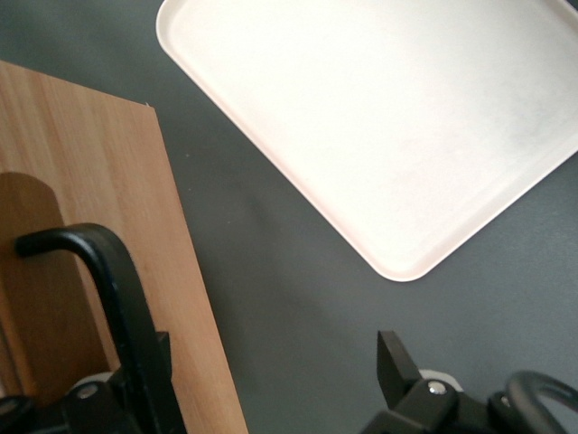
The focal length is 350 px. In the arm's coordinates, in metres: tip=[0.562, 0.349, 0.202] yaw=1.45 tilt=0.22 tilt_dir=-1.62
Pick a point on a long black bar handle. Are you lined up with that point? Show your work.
Long black bar handle: at (109, 299)
Spot straight below the gripper: (329, 237)
Offset right in the picture ≈ -0.034 m
Offset up in the picture ≈ 0.036 m (measured parallel to the ground, though from here the point appears below the landing spot)
Picture right, in the arm's axes = (cos(yaw), sin(yaw)) = (cos(1.45), sin(1.45)) = (0.121, 0.993)
Picture up, in the arm's axes = (-sin(yaw), cos(yaw)) = (-0.993, 0.121)
Move = offset right × picture right + offset up × picture up = -0.034 × (0.121, 0.993) + 0.036 × (-0.993, 0.121) = (-0.040, -0.029) m
New position = tip + move = (0.562, 0.349) + (-0.040, -0.029) = (0.522, 0.320) m
Distance to move = √((-0.040)² + (-0.029)²) = 0.049 m
Lined up (within 0.02 m)? 0.049 ≥ 0.02, so no
